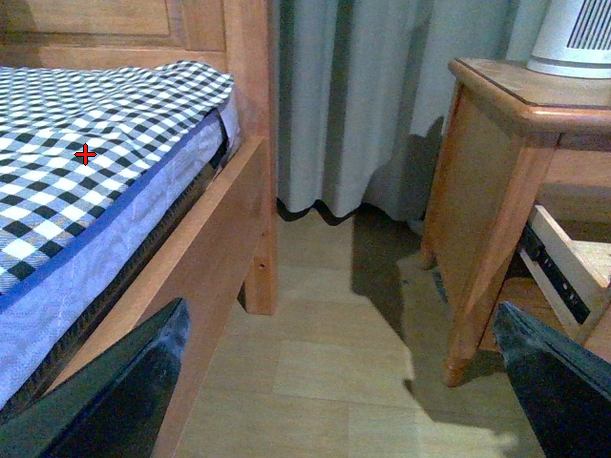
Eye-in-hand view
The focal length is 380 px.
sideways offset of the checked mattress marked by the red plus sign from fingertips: 6.4 inches left
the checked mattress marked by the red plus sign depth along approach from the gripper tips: 7.0 inches
